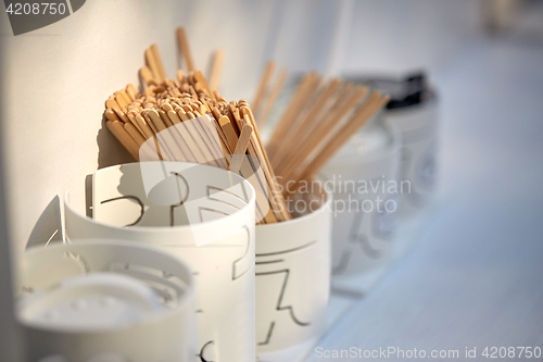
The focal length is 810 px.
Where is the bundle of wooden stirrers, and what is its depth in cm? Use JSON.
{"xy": [193, 127], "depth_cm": 49.6}
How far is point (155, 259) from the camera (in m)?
0.42
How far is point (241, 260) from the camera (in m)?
0.47
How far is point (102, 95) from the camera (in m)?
0.53
